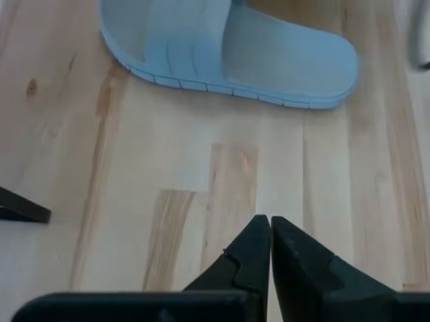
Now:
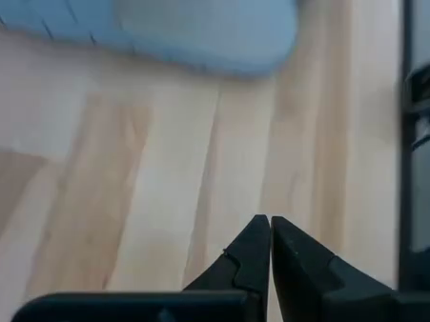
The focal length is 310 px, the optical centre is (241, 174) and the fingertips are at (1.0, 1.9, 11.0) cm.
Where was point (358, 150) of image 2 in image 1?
out of view
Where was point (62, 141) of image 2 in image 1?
[202, 177]
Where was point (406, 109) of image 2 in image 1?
out of view
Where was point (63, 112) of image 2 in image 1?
[199, 157]
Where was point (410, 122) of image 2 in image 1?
out of view
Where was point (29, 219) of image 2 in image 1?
[192, 234]
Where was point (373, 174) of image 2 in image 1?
out of view
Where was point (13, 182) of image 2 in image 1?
[178, 210]
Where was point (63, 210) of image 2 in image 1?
[212, 225]
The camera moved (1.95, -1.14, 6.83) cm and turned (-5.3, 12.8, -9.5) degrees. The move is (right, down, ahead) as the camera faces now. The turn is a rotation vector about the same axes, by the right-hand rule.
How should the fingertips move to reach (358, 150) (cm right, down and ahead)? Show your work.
In image 1: out of view, so can't triangulate
Depth by eye ≈ 28.8 cm
Right of the camera = (x - centre x) × depth / focal length = (358 - 241) × 28.8 / 310 = 10.9 cm
Down from the camera = (y - centre y) × depth / focal length = (150 - 174) × 28.8 / 310 = -2.2 cm
From the fingertips = (right, down, depth) - fingertips = (10.9, -2.2, 28.8) - (1.0, 1.9, 11.0) = (9.9, -4.1, 17.8) cm
Would closing now pinch that exact spot? no
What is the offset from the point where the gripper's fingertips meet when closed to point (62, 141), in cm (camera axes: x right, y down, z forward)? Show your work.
In image 1: (202, 177)
Lens distortion: small
Without the rotation = (202, 177) rotated by (5.3, -12.8, 9.5) degrees = (131, 135)
Shift in x = 131 - 62 = 69 px
Pixels from centre = 131 - 241 = -110 px
Depth = (focal length × move right - pixels from centre × move ahead) / shift = (310 × 1.95 - (-110) × 6.83) / 69 = (604.5 - (-751.3)) / 69 = 1355.8 / 69 = 19.6 cm
Right of the camera = (x - centre x) × depth / focal length = (62 - 241) × 19.6 / 310 = -11.3 cm
Down from the camera = (y - centre y) × depth / focal length = (141 - 174) × 19.6 / 310 = -2.1 cm
From the fingertips = (right, down, depth) - fingertips = (-11.3, -2.1, 19.6) - (1.0, 1.9, 11.0) = (-12.3, -4.0, 8.6) cm
Would closing now pinch that exact spot? no
